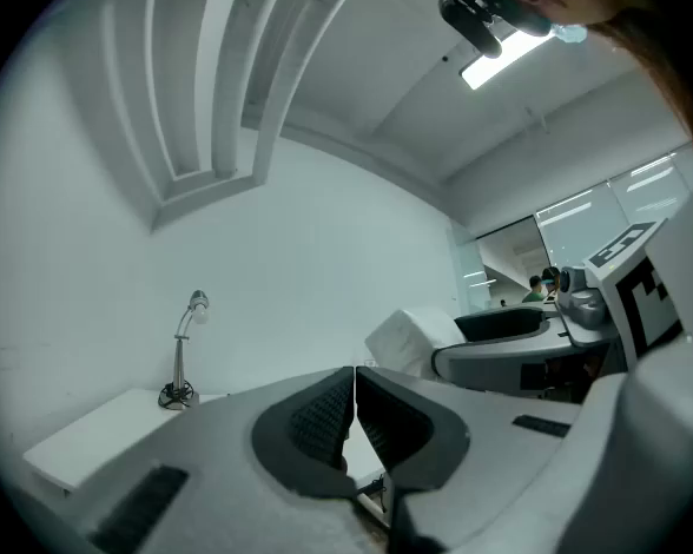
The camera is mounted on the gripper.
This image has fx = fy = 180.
- measured depth of the point at (477, 308): 1.8 m
- distance from camera to the point at (345, 126): 1.8 m
- measured depth of the point at (481, 171): 2.2 m
- lens-to-point at (477, 256) distance: 2.1 m
- the point at (364, 328) range from camera: 1.0 m
- direct distance the point at (364, 328)–the point at (481, 171): 3.1 m
- the point at (459, 173) distance to camera: 2.5 m
- the point at (477, 256) → the point at (345, 126) length: 2.4 m
